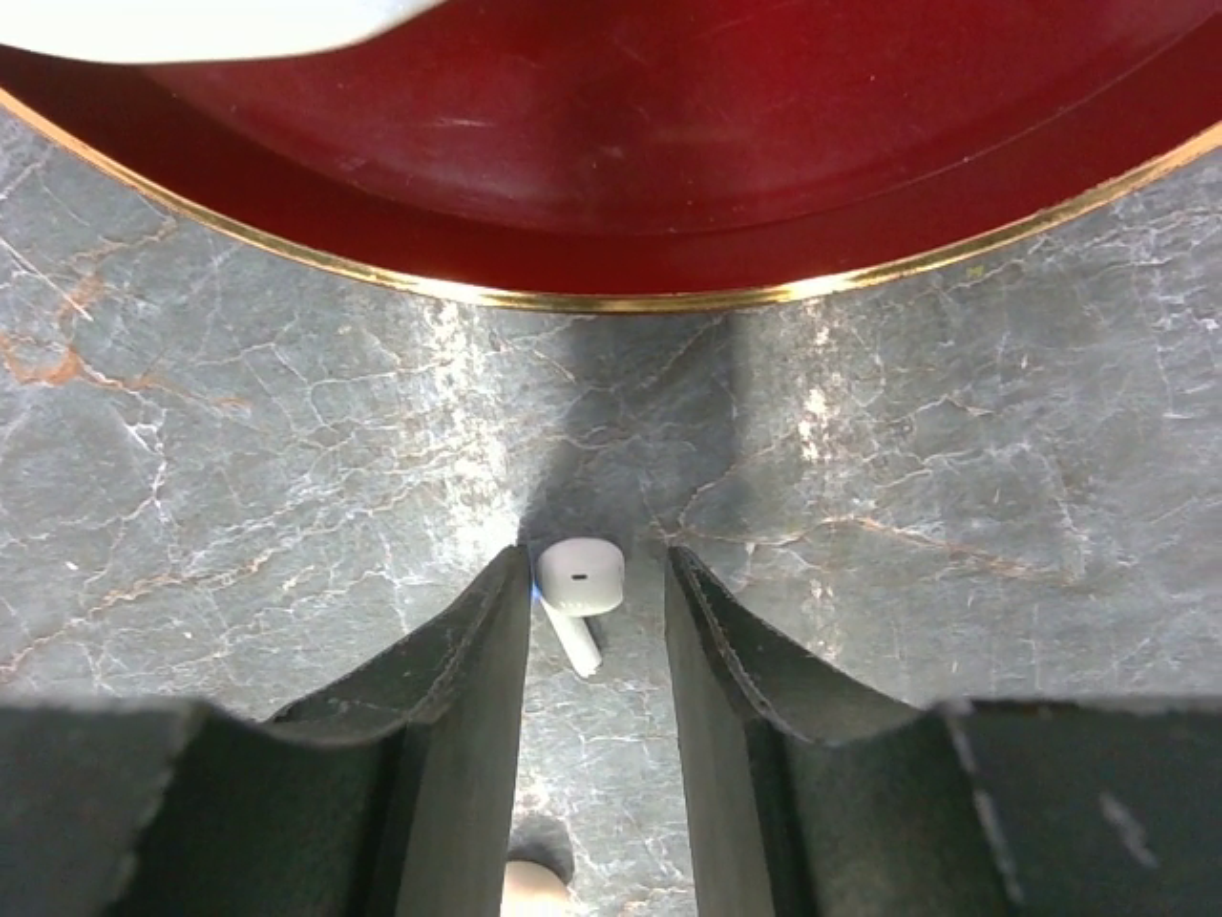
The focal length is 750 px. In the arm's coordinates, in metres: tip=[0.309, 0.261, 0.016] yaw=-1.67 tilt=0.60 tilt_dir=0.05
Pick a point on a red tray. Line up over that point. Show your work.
Red tray: pixel (634, 153)
Where the gripper would land: (597, 564)
Offset right in the picture ≈ 0.007 m
Offset up in the picture ≈ 0.076 m
Picture right, in the arm's axes = (cos(yaw), sin(yaw)) = (cos(-1.67), sin(-1.67)) = (-0.099, -0.995)
Picture up, in the arm's axes = (-sin(yaw), cos(yaw)) = (0.995, -0.099)
Move = offset right * picture right + offset up * picture up = 0.007 * (-0.099, -0.995) + 0.076 * (0.995, -0.099) = (0.075, -0.014) m
Goal = tip + move = (0.309, 0.261) + (0.075, -0.014) = (0.384, 0.247) m
Distance to move = sqrt(0.075^2 + (-0.014)^2) = 0.076 m
Already lined up (within 0.02 m)? 0.076 >= 0.02, so no
